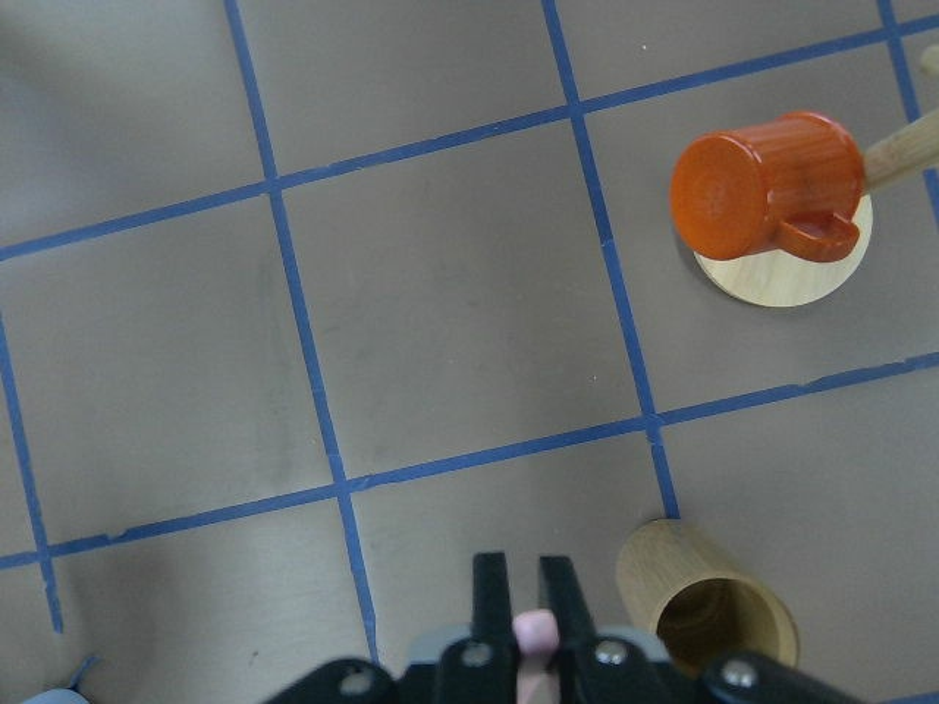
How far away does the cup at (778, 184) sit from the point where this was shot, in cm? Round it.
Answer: I'd say 33 centimetres.
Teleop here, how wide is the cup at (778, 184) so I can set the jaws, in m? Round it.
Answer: Roughly 0.07 metres.
